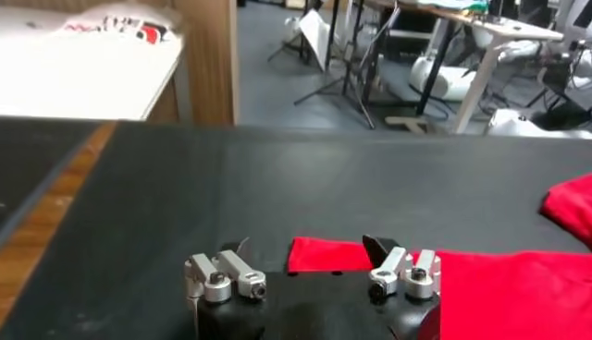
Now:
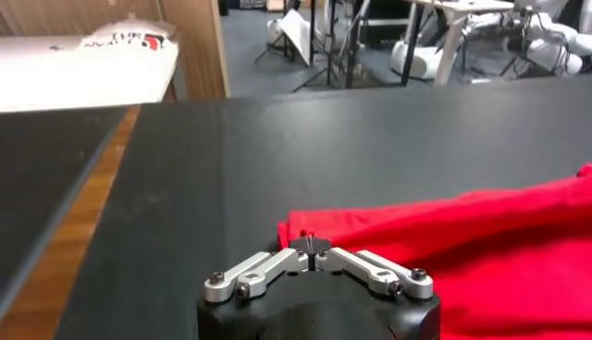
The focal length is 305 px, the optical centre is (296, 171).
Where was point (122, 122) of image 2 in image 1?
[80, 150]
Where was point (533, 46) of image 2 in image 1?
[577, 84]
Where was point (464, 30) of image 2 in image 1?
[499, 56]
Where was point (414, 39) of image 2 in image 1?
[441, 57]
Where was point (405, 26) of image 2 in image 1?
[427, 40]
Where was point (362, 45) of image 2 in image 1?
[380, 56]
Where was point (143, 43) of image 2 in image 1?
[139, 34]
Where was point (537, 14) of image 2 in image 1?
[589, 49]
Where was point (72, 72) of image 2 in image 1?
[41, 61]
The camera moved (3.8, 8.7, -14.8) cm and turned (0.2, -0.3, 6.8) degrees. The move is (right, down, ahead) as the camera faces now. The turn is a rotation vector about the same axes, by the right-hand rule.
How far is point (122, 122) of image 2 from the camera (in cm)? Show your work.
Same point in image 1: (80, 150)
Lens distortion: small
With the camera's turn undone = (80, 150) rotated by (-0.2, 0.3, -6.8) degrees = (82, 177)
Disparity in y = 177 − 122 = 55 px
Pixels from centre = 177 − 171 = 6 px
Depth = (focal length × move down − pixels from centre × move ahead) / disparity = (305 × 8.7 − 6 × (-14.8)) / 55 = (2653.5 − (-88.8)) / 55 = 2742.3 / 55 = 49.9 cm
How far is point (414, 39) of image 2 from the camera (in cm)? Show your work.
Same point in image 1: (441, 57)
Lens distortion: small
With the camera's turn undone = (441, 57) rotated by (-0.2, 0.3, -6.8) degrees = (428, 41)
Disparity in x = 428 − 414 = 14 px
Pixels from centre = 428 − 296 = 132 px
Depth = (focal length × move right − pixels from centre × move ahead) / disparity = (305 × 3.8 − 132 × (-14.8)) / 14 = (1159 − (-1953.6)) / 14 = 3112.6 / 14 = 222.3 cm
